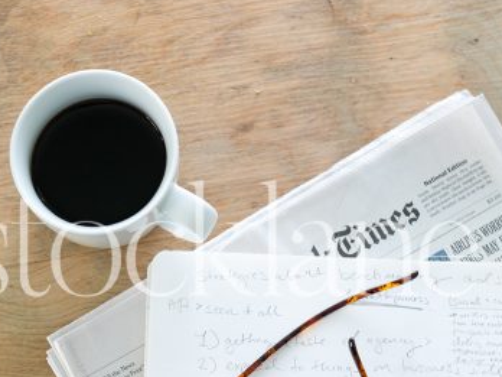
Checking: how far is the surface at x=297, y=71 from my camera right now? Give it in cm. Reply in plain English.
I'd say 83.7 centimetres.

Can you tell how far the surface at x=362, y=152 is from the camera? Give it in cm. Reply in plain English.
It's about 83.2 centimetres away.

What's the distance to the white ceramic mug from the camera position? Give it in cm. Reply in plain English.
It's 75.3 centimetres away.

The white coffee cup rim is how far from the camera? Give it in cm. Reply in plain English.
It's roughly 75.9 centimetres from the lens.

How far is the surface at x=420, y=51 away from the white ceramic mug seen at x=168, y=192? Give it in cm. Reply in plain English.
Close to 18.6 centimetres.

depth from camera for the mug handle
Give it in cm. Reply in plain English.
76.5 centimetres, roughly.

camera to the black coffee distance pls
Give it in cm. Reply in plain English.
Looks like 78.5 centimetres.

